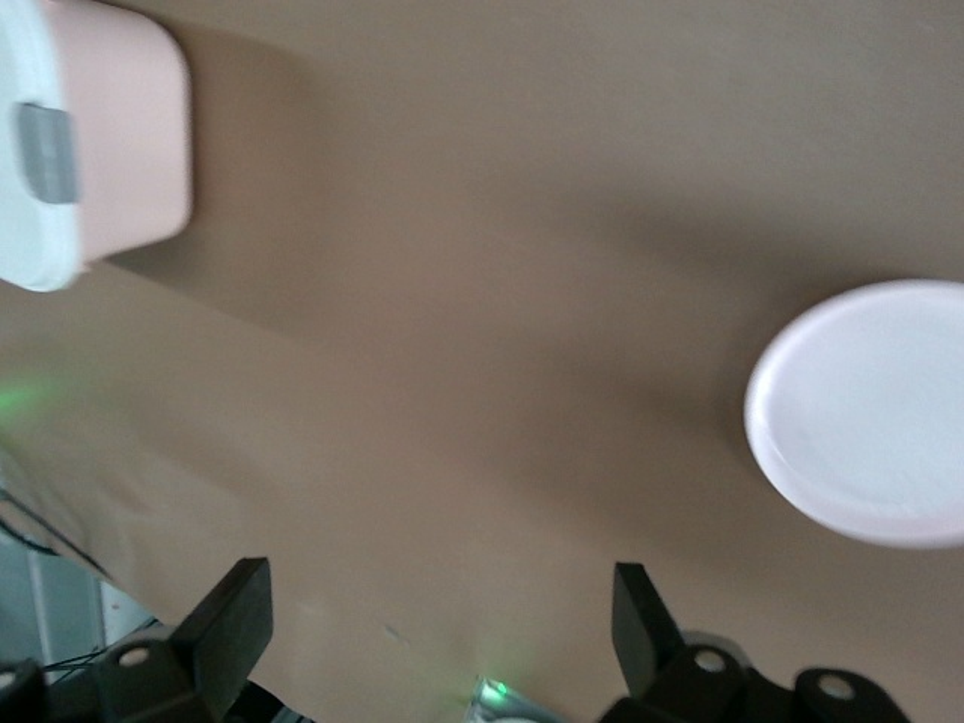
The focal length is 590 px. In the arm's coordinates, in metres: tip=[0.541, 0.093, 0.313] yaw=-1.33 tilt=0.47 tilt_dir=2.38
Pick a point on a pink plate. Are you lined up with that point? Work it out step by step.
Pink plate: pixel (875, 408)
Going straight down, the gripper lands at: (631, 304)
Offset right in the picture ≈ 0.171 m
Offset up in the picture ≈ -0.058 m
Picture right, in the arm's axes = (cos(yaw), sin(yaw)) = (cos(-1.33), sin(-1.33)) = (0.238, -0.971)
Picture up, in the arm's axes = (-sin(yaw), cos(yaw)) = (0.971, 0.238)
Move = offset right · picture right + offset up · picture up = 0.171 · (0.238, -0.971) + (-0.058) · (0.971, 0.238) = (-0.016, -0.180) m
Goal = tip + move = (0.541, 0.093) + (-0.016, -0.180) = (0.525, -0.087) m
Length of the move = √((-0.016)² + (-0.180)²) = 0.181 m
Lined up (within 0.02 m)? 0.181 ≥ 0.02, so no
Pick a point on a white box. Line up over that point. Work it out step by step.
White box: pixel (91, 137)
Going straight down, the gripper lands at: (631, 304)
Offset right in the picture ≈ -0.382 m
Offset up in the picture ≈ 0.124 m
Picture right, in the arm's axes = (cos(yaw), sin(yaw)) = (cos(-1.33), sin(-1.33)) = (0.238, -0.971)
Picture up, in the arm's axes = (-sin(yaw), cos(yaw)) = (0.971, 0.238)
Move = offset right · picture right + offset up · picture up = -0.382 · (0.238, -0.971) + 0.124 · (0.971, 0.238) = (0.029, 0.400) m
Goal = tip + move = (0.541, 0.093) + (0.029, 0.400) = (0.570, 0.493) m
Length of the move = √(0.029² + 0.400²) = 0.401 m
Lined up before the move (within 0.02 m)? 0.401 ≥ 0.02, so no
